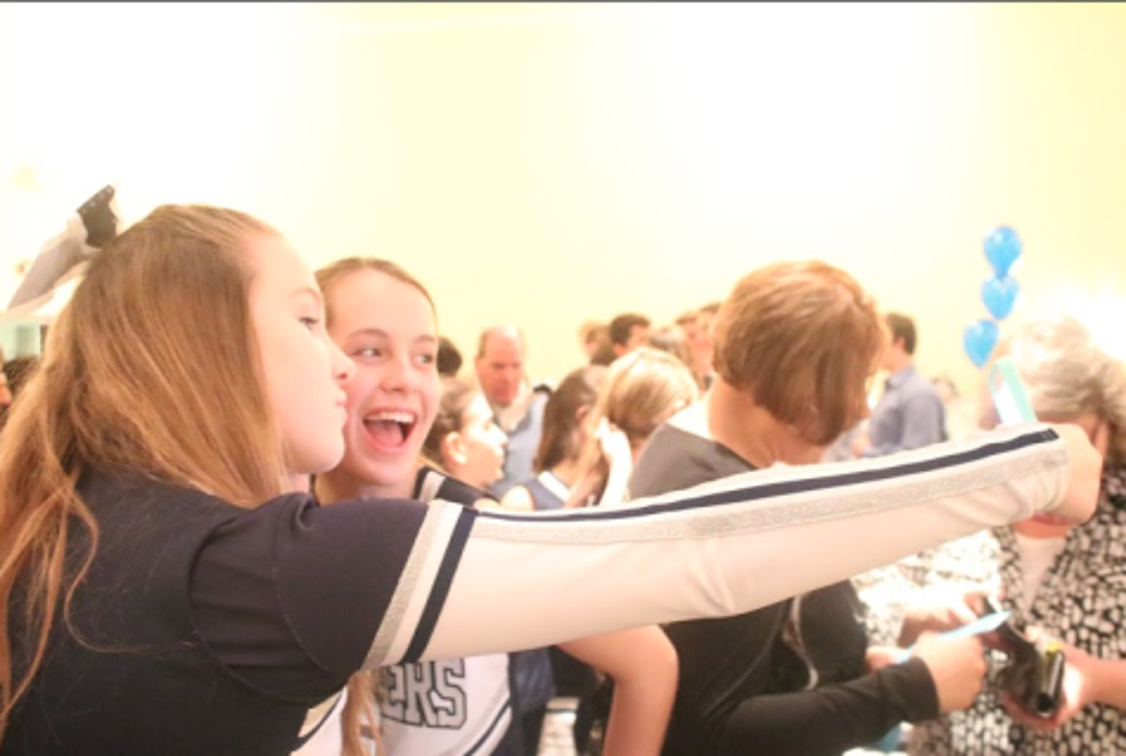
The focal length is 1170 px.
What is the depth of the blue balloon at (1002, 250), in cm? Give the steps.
Edge pixels: (1002, 225), (1001, 276)
True span ≈ 23.2 cm
Span in pixels = √((1002 − 1001)² + (276 − 225)²) = 51 px
Distance from the camera = focal length × true span / span in pixels = 1170 × 23.2 / 51 = 532.2 cm
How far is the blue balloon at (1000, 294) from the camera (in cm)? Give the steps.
Edge pixels: (1000, 277), (1000, 319)
True span ≈ 18.2 cm
Span in pixels = 319 − 277 = 42 px
Distance from the camera = focal length × true span / span in pixels = 1170 × 18.2 / 42 = 507.0 cm
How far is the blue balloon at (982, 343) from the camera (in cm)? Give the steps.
Edge pixels: (980, 319), (980, 367)
True span ≈ 21.8 cm
Span in pixels = 367 − 319 = 48 px
Distance from the camera = focal length × true span / span in pixels = 1170 × 21.8 / 48 = 531.4 cm
